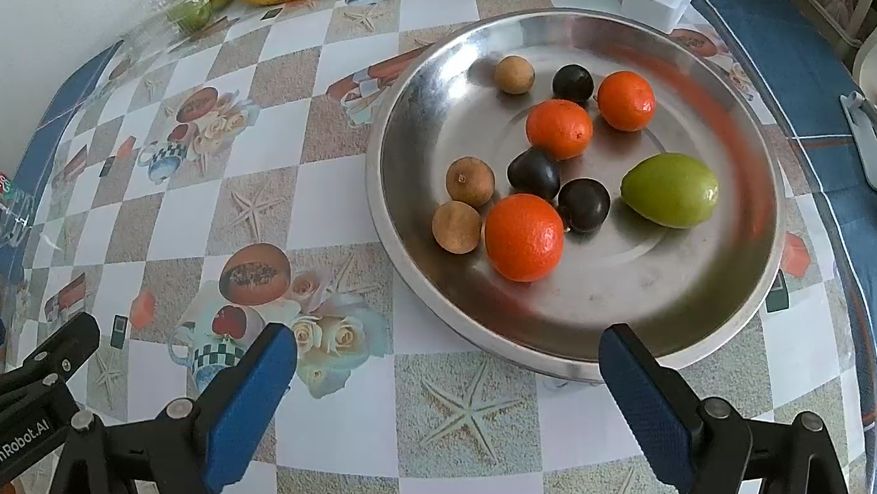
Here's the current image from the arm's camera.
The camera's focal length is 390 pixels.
Measured horizontally, which is nearer the right border of the photo: the green fruit at pixel (x=669, y=190) or the largest?
The green fruit
The steel tray at pixel (x=687, y=310) should sit in the middle of the final image. Trimming is not allowed, only adding canvas: which side, left or right?
Right
Suppose the green fruit at pixel (x=669, y=190) stays put and the largest gets nudged away from it. Seen from the camera, does the largest slide left or right?
Left
If this photo were flipped top to bottom, which half would the part of the steel tray at pixel (x=687, y=310) appear in, left or right?
Right
